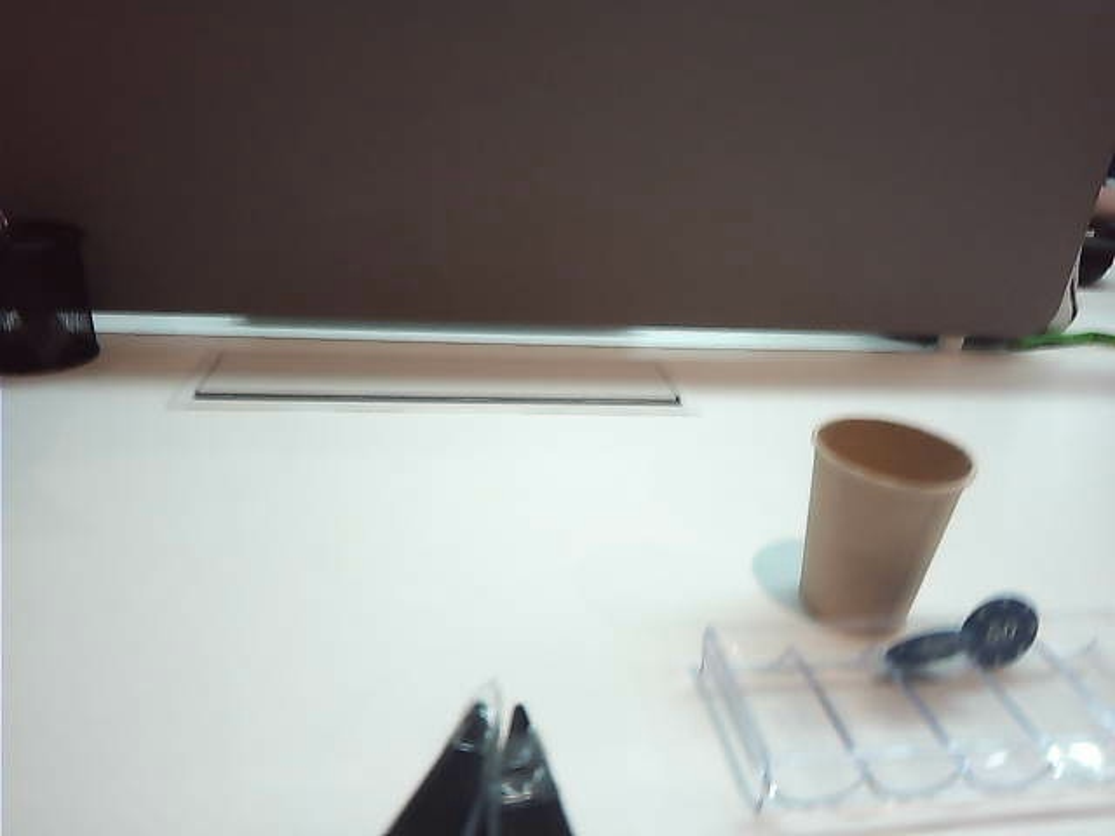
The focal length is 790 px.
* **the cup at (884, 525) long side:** 10.9 cm
